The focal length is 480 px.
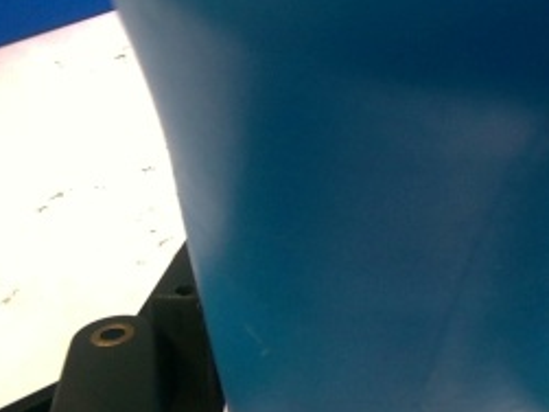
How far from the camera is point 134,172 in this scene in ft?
0.835

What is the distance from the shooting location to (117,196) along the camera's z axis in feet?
0.793

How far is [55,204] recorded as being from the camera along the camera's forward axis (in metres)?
0.238

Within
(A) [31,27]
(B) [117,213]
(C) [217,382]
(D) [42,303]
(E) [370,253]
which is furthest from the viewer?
(A) [31,27]

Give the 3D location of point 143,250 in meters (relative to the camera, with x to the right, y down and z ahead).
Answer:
(-0.058, 0.020, 0.215)

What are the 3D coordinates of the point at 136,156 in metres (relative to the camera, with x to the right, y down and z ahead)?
(-0.074, -0.026, 0.264)

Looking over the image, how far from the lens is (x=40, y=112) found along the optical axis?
29.9 cm

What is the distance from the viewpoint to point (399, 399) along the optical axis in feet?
0.199

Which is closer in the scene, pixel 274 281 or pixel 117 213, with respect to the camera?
pixel 274 281

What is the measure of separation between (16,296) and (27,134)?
11.9 cm

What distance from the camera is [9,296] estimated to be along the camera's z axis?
0.656 feet

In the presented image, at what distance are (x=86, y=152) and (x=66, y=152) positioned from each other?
1.1cm

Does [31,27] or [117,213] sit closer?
[117,213]

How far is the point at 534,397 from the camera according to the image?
0.064 meters

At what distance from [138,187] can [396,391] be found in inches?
8.15

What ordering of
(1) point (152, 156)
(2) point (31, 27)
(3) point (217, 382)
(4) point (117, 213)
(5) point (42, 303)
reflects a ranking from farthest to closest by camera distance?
1. (2) point (31, 27)
2. (1) point (152, 156)
3. (4) point (117, 213)
4. (5) point (42, 303)
5. (3) point (217, 382)

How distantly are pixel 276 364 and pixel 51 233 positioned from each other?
192 millimetres

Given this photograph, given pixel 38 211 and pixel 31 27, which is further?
pixel 31 27

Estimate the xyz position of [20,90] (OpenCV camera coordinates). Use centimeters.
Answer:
(-16.2, -7.3, 31.8)

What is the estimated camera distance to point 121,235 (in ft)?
0.728

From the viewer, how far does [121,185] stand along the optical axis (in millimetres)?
247

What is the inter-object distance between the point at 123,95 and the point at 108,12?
13.5 cm

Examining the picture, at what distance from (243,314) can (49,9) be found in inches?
15.29
